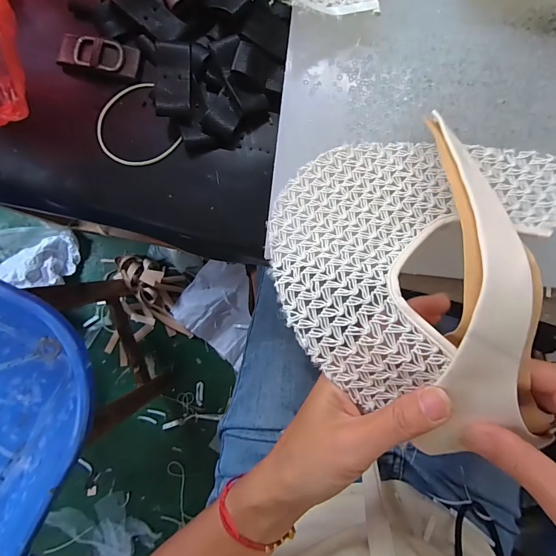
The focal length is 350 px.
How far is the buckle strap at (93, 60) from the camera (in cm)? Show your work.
Edge pixels: (59, 49), (139, 64)
Real span: about 6.6 cm
Apparent span = sqrt((139 - 59)^2 + (64 - 49)^2) = 81 px
Depth = focal length * real span / apparent span = 350 * 6.6 / 81 = 28.5 cm
